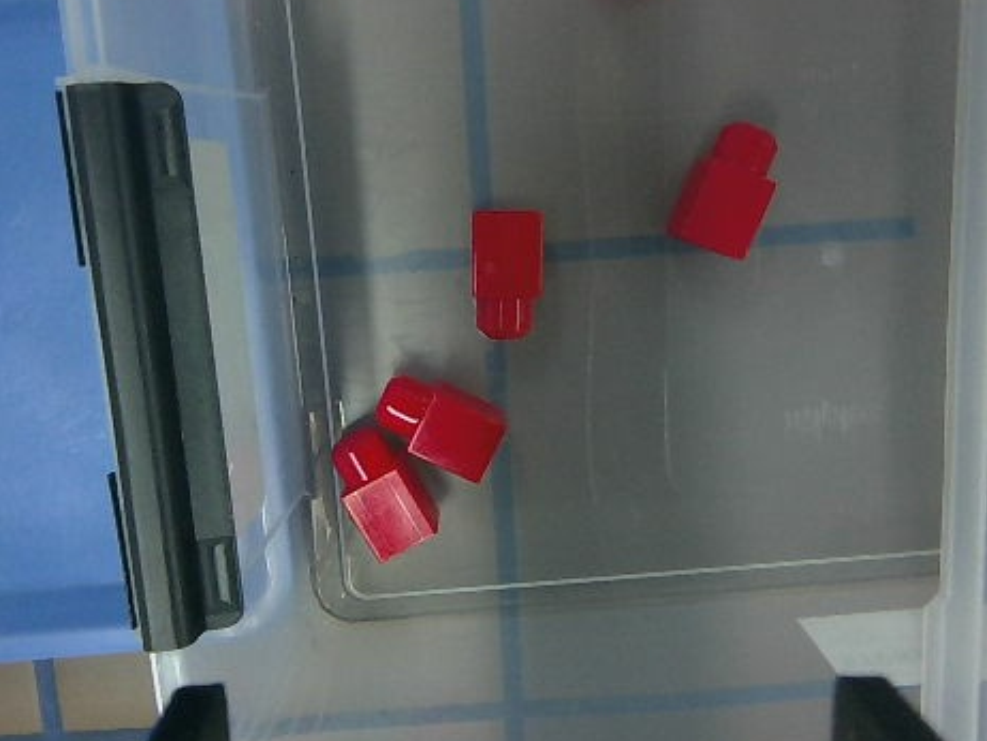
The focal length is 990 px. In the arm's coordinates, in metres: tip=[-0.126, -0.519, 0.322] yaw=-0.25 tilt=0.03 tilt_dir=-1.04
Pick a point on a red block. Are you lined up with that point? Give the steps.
Red block: pixel (453, 428)
Where the gripper would land: (466, 379)
Error right in the image: about -0.007 m
Error up in the image: about -0.016 m
Image right, in the arm's axes = (cos(yaw), sin(yaw)) = (cos(-0.25), sin(-0.25)) = (0.969, -0.247)
Image up, in the arm's axes = (-sin(yaw), cos(yaw)) = (0.247, 0.969)
Move = error right * image right + error up * image up = -0.007 * (0.969, -0.247) + (-0.016) * (0.247, 0.969) = (-0.011, -0.014) m
New position = tip + move = (-0.126, -0.519) + (-0.011, -0.014) = (-0.137, -0.533) m
Distance to move = sqrt((-0.011)^2 + (-0.014)^2) = 0.018 m
Lined up (within 0.02 m)? 0.018 < 0.02, so yes
